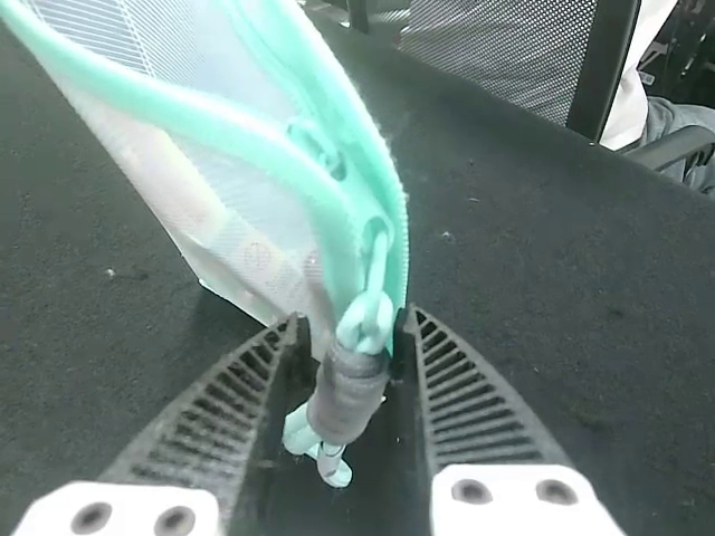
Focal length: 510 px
Q: Which has the lower depth value, point (648, 382) or point (543, 479)? Answer in JSON.
A: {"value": "point (543, 479)"}
Q: For the log: distance between point (460, 407) and point (622, 67)? (in cm) Answer in JSON.
A: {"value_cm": 53.8}
Q: I'd like to know which is nearer the camera: point (388, 118) or point (192, 344). Answer in JSON.
A: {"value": "point (192, 344)"}
Q: Of point (620, 54) and point (460, 407), which has the smaller depth? Answer in JSON.
A: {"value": "point (460, 407)"}
Q: please estimate depth for point (622, 67)
(in cm) Answer in JSON.
A: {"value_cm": 51.6}
Q: Compute the norm of the vector from point (192, 344) to point (388, 118). (in cm) Answer in JSON.
A: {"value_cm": 26.5}
Q: Say how far point (648, 382) is from point (543, 479). (in cm) Answer in JSON.
A: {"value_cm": 23.8}
